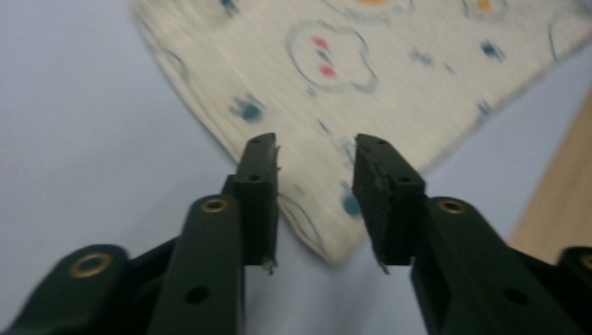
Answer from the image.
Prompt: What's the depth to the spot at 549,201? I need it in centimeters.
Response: 15.9 centimeters

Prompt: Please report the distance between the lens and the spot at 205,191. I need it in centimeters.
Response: 12.8 centimeters

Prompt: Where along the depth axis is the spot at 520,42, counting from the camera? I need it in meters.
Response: 0.215 meters

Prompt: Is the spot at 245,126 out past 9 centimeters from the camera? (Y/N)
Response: Y

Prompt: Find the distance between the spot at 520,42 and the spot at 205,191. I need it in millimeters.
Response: 238 millimeters

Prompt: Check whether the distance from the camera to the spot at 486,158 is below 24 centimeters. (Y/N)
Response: Y

